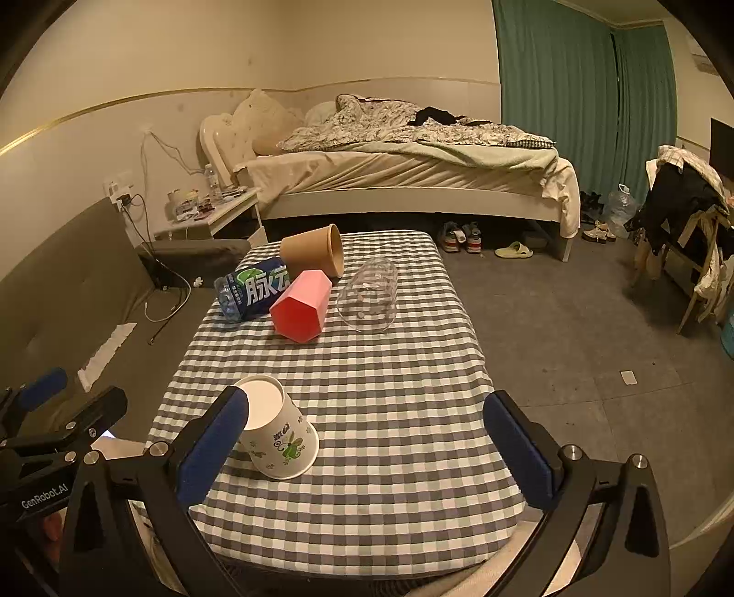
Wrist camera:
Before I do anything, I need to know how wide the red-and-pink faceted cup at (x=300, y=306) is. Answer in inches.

approx. 2.4 inches

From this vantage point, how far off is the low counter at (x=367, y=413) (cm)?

approx. 26.5 centimetres

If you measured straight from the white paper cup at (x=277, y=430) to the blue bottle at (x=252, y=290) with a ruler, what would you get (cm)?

approx. 23.4 centimetres

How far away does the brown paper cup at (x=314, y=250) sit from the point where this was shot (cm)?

approx. 41.1 centimetres

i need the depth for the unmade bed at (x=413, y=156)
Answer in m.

approx. 1.240 metres

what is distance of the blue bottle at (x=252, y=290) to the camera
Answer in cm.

approx. 37.0 centimetres

